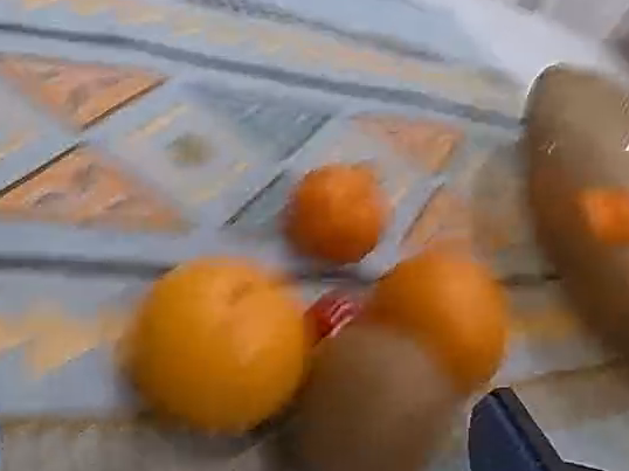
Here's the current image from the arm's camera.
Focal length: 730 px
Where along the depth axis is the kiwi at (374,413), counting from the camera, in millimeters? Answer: 207 mm from the camera.
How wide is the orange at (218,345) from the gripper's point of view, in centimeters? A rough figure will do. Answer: Somewhere near 6 cm.
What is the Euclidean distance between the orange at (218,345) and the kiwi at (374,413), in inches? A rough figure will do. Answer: Estimated: 2 in.
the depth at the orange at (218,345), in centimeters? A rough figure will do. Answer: It's 21 cm away.
